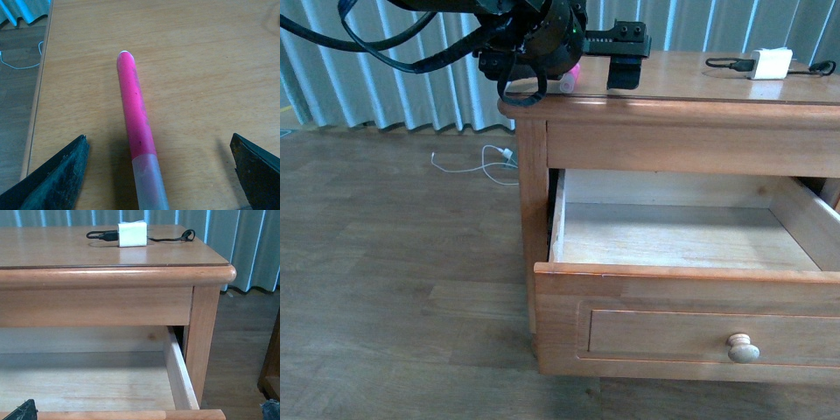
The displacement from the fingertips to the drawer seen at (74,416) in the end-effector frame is 54 millimetres left, 122 millimetres down and 118 millimetres forward.
